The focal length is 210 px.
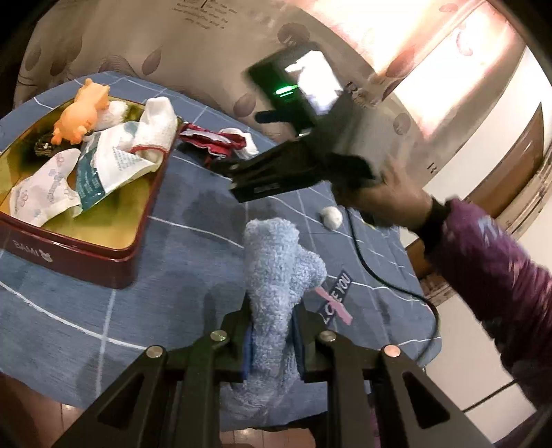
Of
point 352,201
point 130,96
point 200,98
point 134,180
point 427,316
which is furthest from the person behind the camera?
point 427,316

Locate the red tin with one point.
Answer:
(86, 255)

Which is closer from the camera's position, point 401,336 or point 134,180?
point 134,180

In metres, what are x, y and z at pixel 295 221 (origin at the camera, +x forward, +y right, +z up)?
(0.347, 0.039, 0.027)

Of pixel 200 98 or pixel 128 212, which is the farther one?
pixel 200 98

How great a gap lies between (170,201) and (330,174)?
171 millimetres

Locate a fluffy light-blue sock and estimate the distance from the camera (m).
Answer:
[276,262], 0.097 m

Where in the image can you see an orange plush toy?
(83, 110)

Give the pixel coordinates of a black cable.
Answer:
(366,262)

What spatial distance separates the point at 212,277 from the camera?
190mm

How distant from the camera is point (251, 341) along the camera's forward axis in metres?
0.084

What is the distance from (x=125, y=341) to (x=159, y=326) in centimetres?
3.1

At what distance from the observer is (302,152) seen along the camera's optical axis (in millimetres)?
162

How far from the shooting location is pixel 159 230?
0.185 metres

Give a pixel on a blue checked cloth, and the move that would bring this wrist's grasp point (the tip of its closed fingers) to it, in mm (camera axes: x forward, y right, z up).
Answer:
(193, 214), offset (93, -87, 61)

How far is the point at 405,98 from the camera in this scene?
445 mm

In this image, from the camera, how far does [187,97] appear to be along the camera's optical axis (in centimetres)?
41.3

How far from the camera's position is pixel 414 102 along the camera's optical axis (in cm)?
44.9

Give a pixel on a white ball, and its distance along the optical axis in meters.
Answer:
(331, 217), 0.389 meters

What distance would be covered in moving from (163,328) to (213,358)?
9.7 cm

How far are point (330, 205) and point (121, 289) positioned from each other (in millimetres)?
462

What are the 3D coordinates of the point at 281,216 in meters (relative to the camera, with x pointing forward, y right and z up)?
(0.331, 0.015, 0.034)

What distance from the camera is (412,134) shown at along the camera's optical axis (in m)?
0.525
